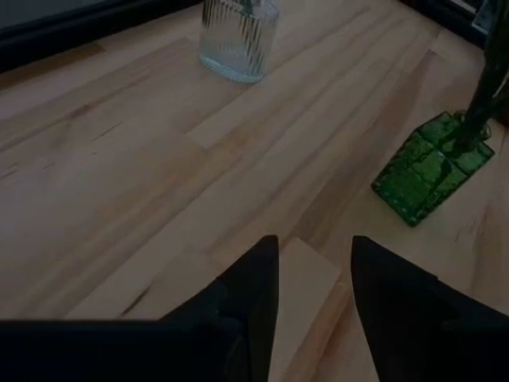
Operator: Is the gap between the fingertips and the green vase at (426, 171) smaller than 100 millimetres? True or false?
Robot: false
